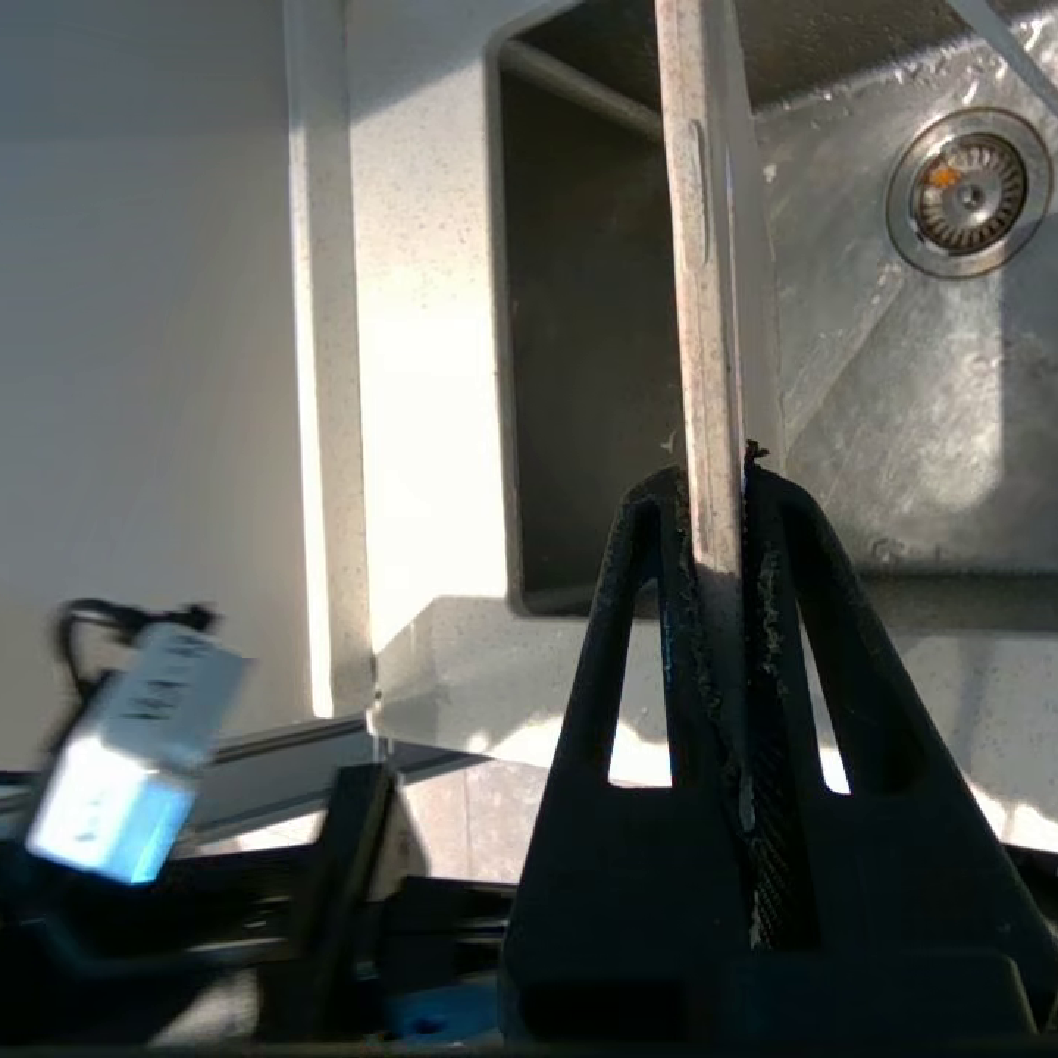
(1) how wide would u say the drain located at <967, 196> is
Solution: 4.4 inches
